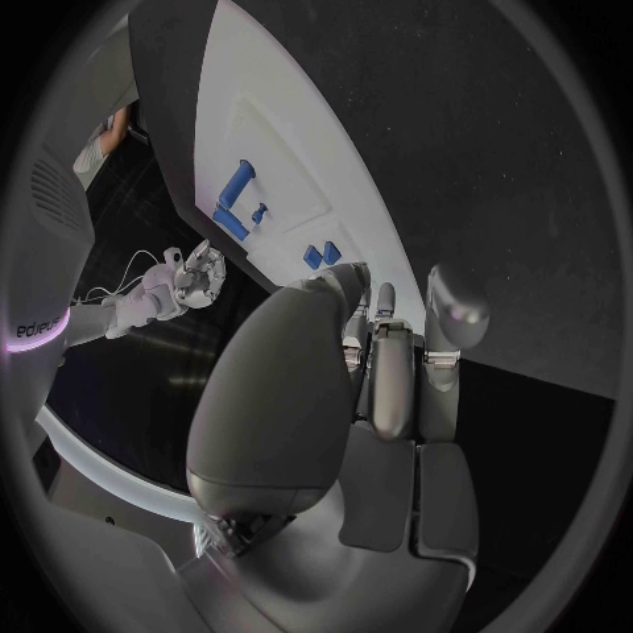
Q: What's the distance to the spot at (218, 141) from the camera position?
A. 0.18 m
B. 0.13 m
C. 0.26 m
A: B
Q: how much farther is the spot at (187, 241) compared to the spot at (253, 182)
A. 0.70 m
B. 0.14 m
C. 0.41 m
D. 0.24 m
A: A
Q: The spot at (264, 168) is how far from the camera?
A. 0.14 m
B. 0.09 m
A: A
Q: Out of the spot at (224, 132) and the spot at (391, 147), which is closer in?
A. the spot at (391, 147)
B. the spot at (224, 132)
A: A
